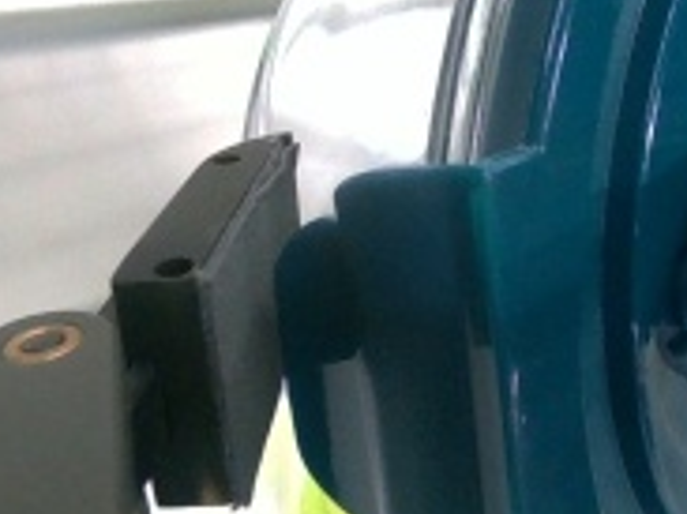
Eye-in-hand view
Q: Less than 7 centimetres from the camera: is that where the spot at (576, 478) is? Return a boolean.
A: false
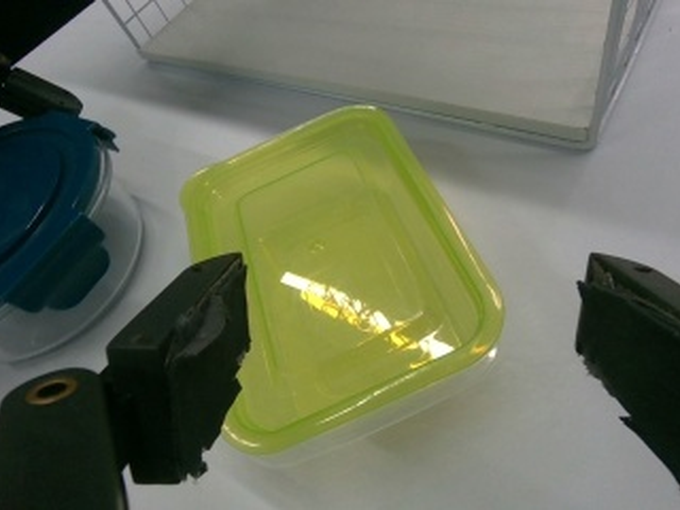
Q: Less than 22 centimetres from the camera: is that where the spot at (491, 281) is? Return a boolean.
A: true
